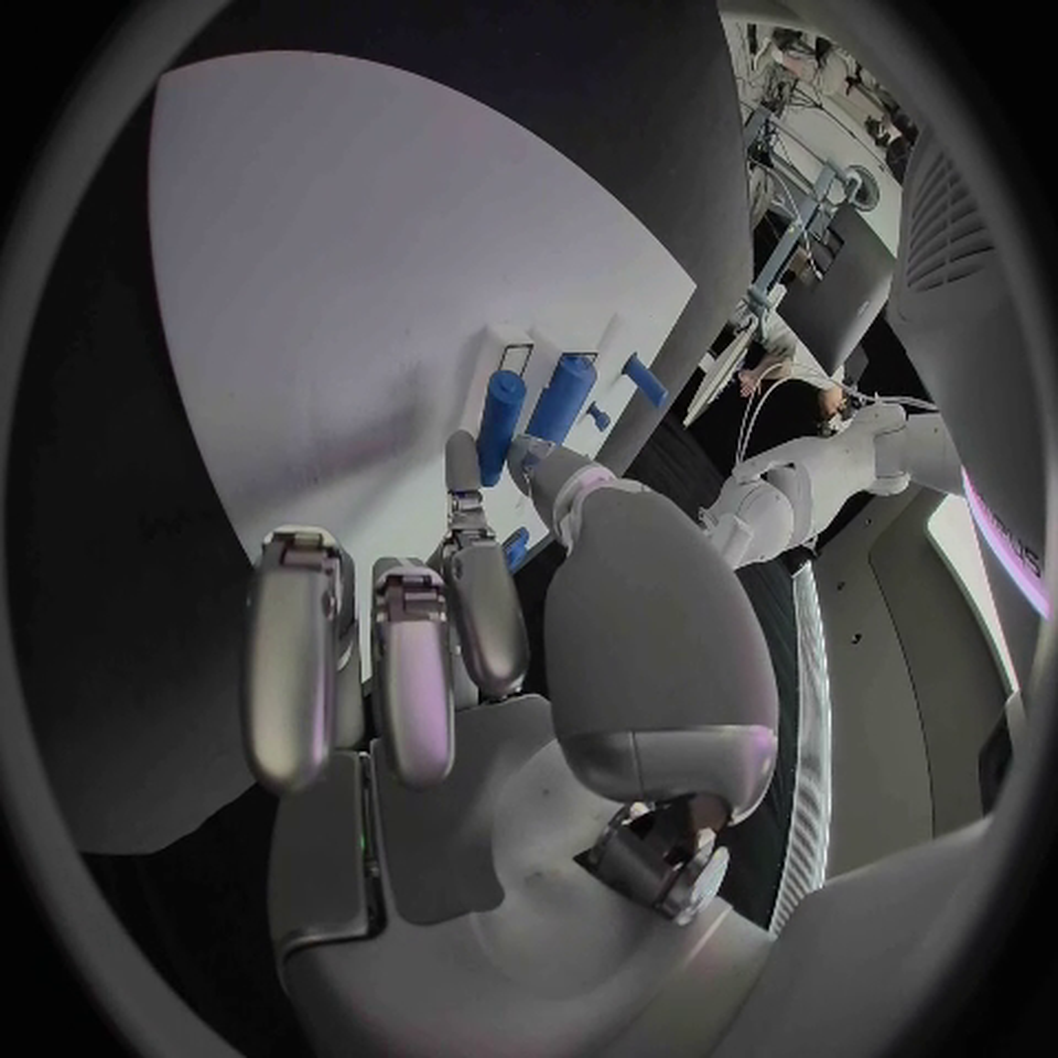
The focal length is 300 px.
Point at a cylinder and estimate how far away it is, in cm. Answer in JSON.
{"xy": [571, 384], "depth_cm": 14.7}
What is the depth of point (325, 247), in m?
0.055
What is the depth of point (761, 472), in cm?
32.4
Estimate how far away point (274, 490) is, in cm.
8.8
